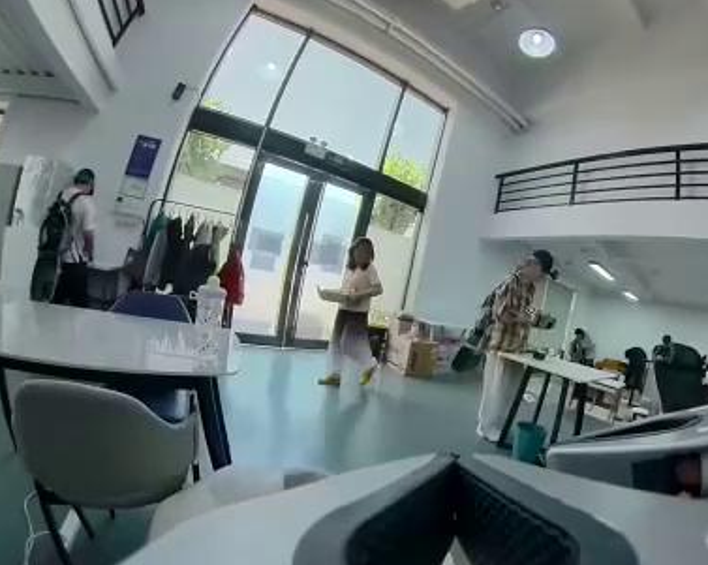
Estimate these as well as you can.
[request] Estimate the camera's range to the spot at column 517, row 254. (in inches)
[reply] The z-distance from the camera to the spot at column 517, row 254 is 186.7 inches.
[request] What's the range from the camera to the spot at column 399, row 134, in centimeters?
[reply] The spot at column 399, row 134 lies at roughly 413.8 centimeters from the camera.
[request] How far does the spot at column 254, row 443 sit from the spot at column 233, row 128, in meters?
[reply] distance from the spot at column 233, row 128 to the spot at column 254, row 443 is roughly 3.353 meters
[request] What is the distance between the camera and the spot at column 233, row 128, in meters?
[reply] The spot at column 233, row 128 lies at roughly 3.327 meters from the camera.
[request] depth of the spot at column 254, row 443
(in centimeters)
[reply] The depth of the spot at column 254, row 443 is 158.6 centimeters.
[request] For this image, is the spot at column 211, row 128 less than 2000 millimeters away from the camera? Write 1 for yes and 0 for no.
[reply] 0
